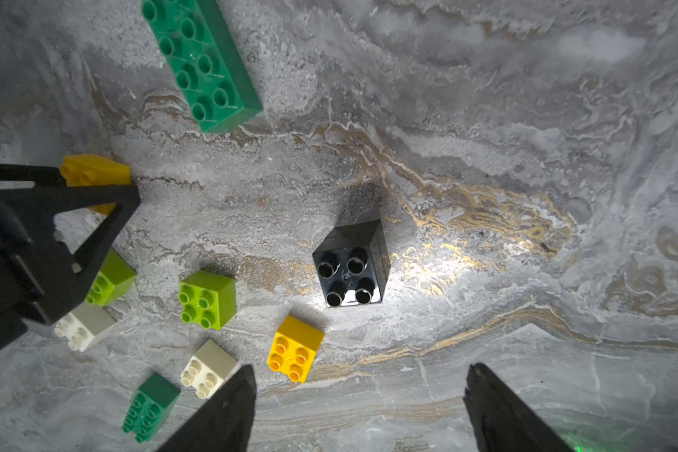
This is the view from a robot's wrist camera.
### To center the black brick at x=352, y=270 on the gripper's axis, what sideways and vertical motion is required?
left: 0.3 in, then up: 0.5 in

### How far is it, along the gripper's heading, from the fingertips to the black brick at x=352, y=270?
1.8 in

